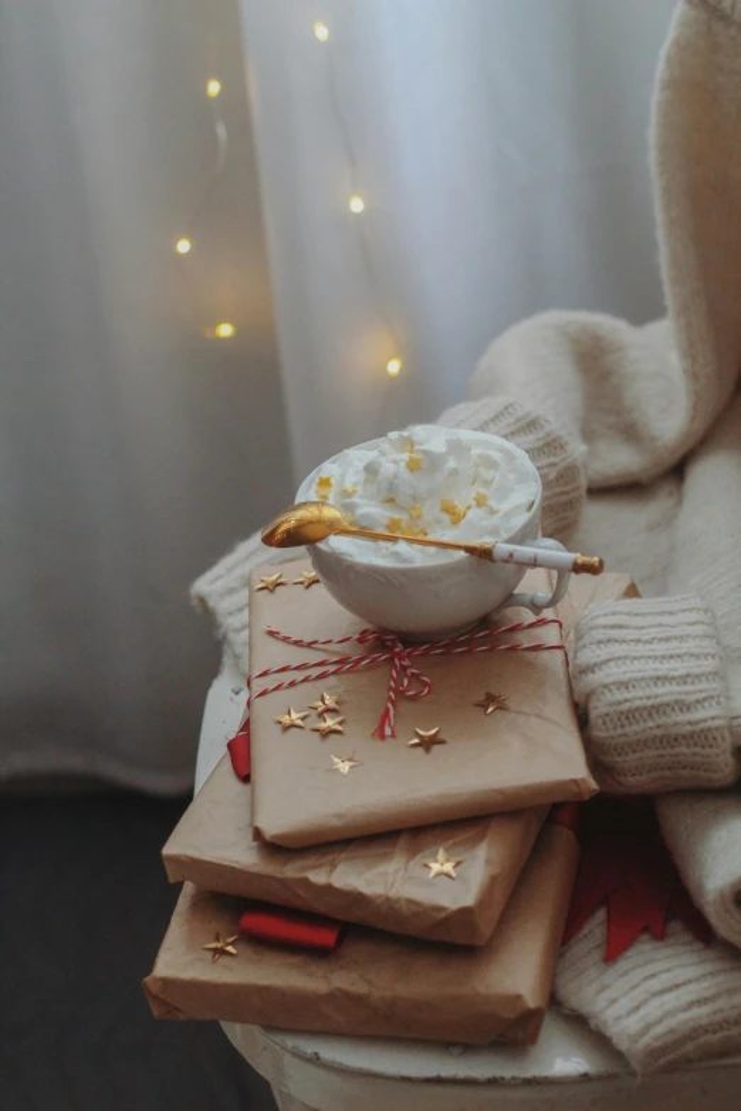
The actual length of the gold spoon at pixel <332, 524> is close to 155mm.
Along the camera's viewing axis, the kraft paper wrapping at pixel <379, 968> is 735mm out.
